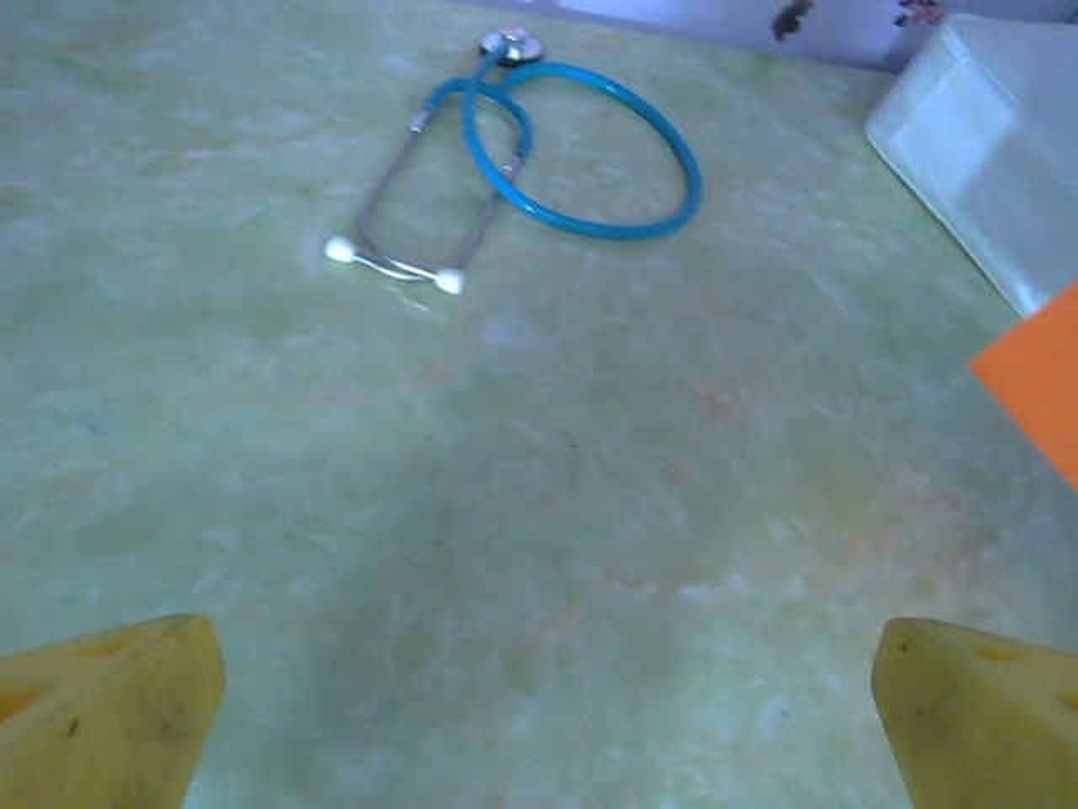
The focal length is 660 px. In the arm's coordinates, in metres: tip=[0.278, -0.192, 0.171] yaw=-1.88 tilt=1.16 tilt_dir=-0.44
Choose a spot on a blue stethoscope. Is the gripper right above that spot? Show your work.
Blue stethoscope: pixel (566, 152)
Going straight down, the gripper lands at: (406, 759)
Offset right in the picture ≈ 0.054 m
Offset up in the picture ≈ 0.347 m
Picture right, in the arm's axes = (cos(yaw), sin(yaw)) = (cos(-1.88), sin(-1.88)) = (-0.304, -0.953)
Picture up, in the arm's axes = (-sin(yaw), cos(yaw)) = (0.953, -0.304)
Move = offset right × picture right + offset up × picture up = 0.054 × (-0.304, -0.953) + 0.347 × (0.953, -0.304) = (0.314, -0.157) m
New position = tip + move = (0.278, -0.192) + (0.314, -0.157) = (0.592, -0.349) m
Length of the move = √(0.314² + (-0.157)²) = 0.351 m
Lined up (within 0.02 m)? 0.351 ≥ 0.02, so no
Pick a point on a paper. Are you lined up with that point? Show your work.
Paper: pixel (1040, 386)
Going straight down, the gripper lands at: (406, 759)
Offset right in the picture ≈ 0.247 m
Offset up in the picture ≈ 0.147 m
Picture right, in the arm's axes = (cos(yaw), sin(yaw)) = (cos(-1.88), sin(-1.88)) = (-0.304, -0.953)
Picture up, in the arm's axes = (-sin(yaw), cos(yaw)) = (0.953, -0.304)
Move = offset right × picture right + offset up × picture up = 0.247 × (-0.304, -0.953) + 0.147 × (0.953, -0.304) = (0.065, -0.280) m
New position = tip + move = (0.278, -0.192) + (0.065, -0.280) = (0.343, -0.472) m
Length of the move = √(0.065² + (-0.280)²) = 0.287 m
Lined up (within 0.02 m)? 0.287 ≥ 0.02, so no
